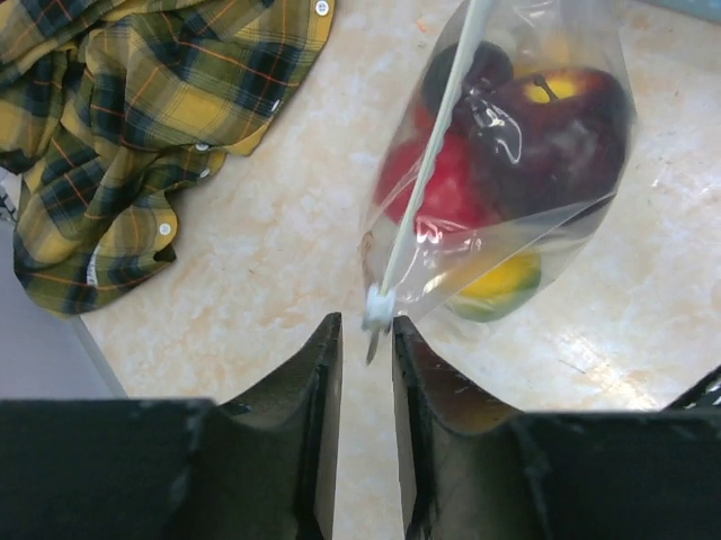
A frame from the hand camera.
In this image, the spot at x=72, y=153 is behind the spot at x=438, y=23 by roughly 12.2 centimeters.
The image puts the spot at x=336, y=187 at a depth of 41.0 centimeters.
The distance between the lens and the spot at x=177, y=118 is 43.0 centimeters.
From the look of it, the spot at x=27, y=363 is 49.9 centimeters from the camera.
